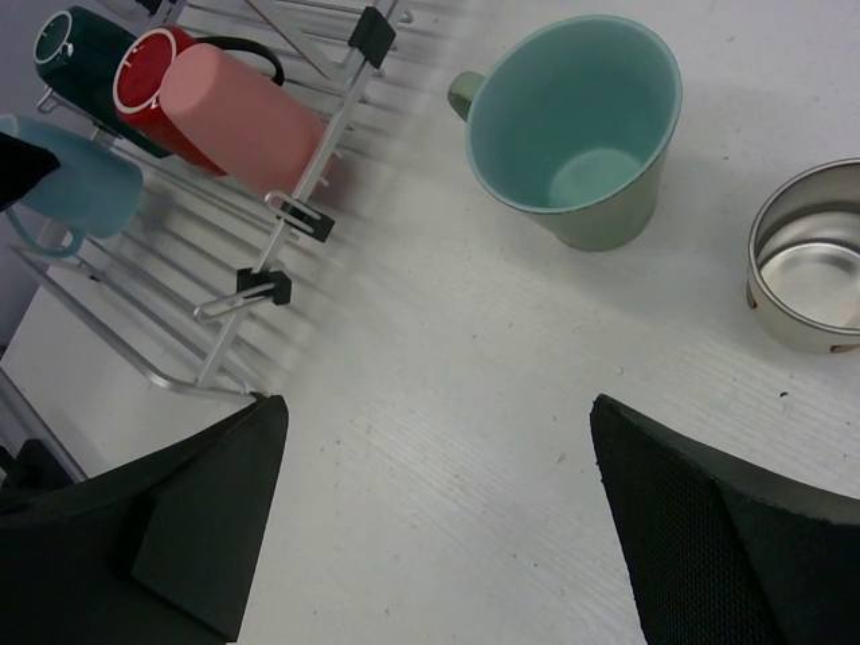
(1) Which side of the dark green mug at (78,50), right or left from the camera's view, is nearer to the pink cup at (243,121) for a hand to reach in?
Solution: right
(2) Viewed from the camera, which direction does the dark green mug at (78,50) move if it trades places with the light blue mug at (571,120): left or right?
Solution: right
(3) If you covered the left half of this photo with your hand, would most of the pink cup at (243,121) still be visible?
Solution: no
